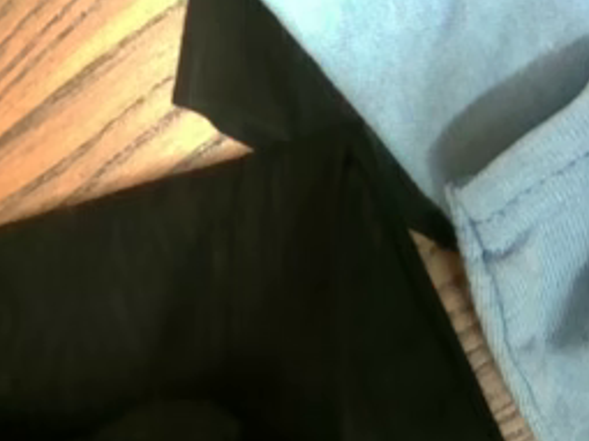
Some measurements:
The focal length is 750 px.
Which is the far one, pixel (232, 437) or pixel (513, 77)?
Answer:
pixel (232, 437)
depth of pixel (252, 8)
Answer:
14.0 cm
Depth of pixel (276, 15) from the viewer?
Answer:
13.9 cm
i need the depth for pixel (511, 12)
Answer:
13.4 cm
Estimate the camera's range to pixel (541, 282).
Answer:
14.1 cm
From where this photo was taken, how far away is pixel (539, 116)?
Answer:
13.7 cm
